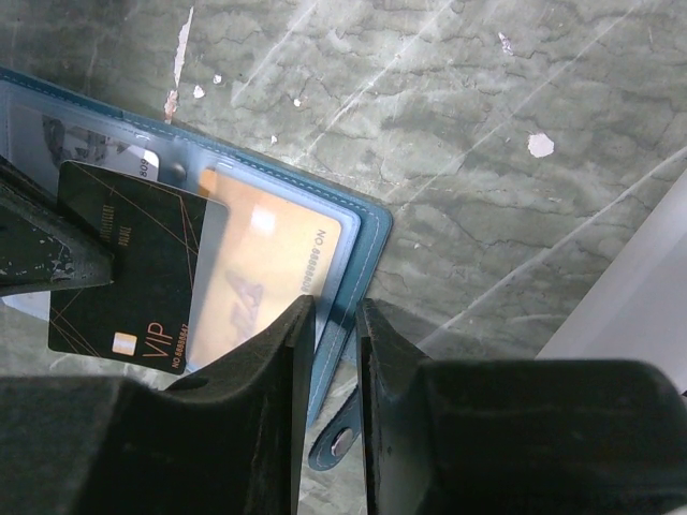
**What's the remaining forward stroke to the orange-tan card at <277, 246>? Answer in a sentence.**
The approach depth from the fingertips to the orange-tan card at <277, 246> is about 0.013 m.

**The orange-tan card at <277, 246>, left or right of the fingertips, and how much? Answer in a sentence.**
The sideways correction needed to align the end effector with the orange-tan card at <277, 246> is 0.023 m left.

**I need to know whether the blue card holder at <185, 152> is less than 0.03 m from the hand's fingertips.**
No

**Which way, and how far, should the hand shift sideways to be centered on the black VIP card at <132, 321>? Answer in a sentence.**
The sideways correction needed to align the end effector with the black VIP card at <132, 321> is 0.084 m left.

